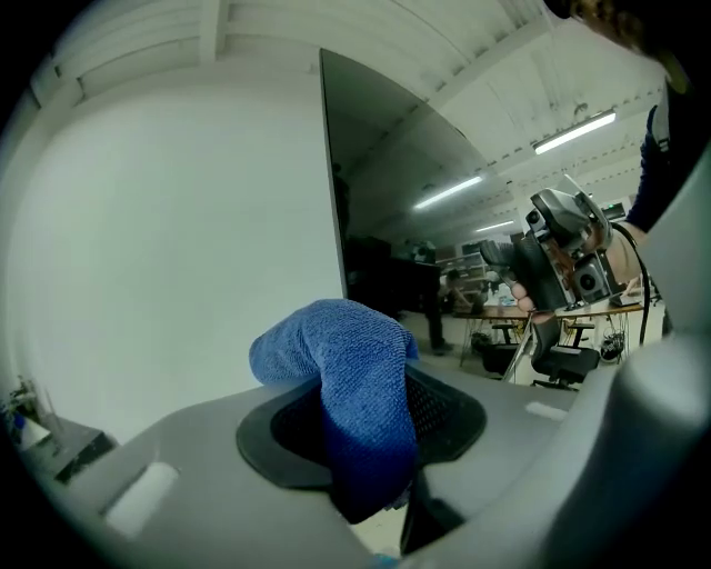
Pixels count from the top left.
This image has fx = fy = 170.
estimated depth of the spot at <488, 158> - 1.8 m
